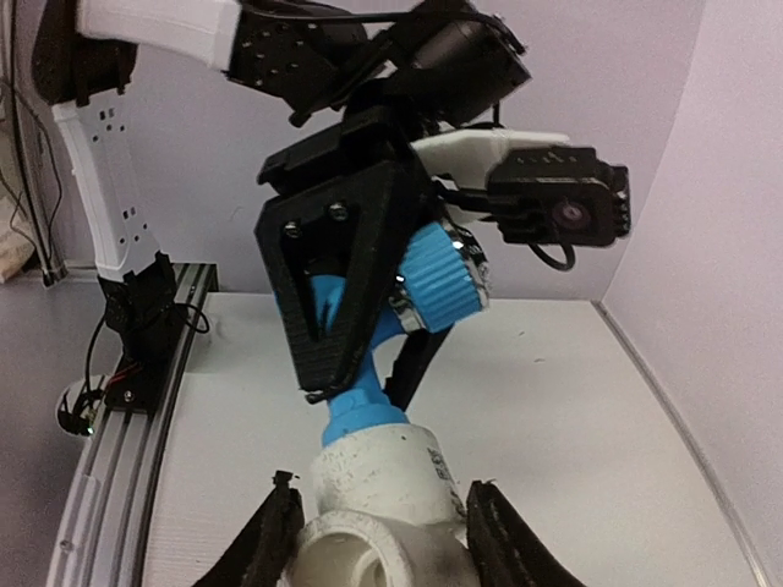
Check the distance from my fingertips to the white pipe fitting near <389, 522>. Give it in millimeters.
approx 12 millimeters
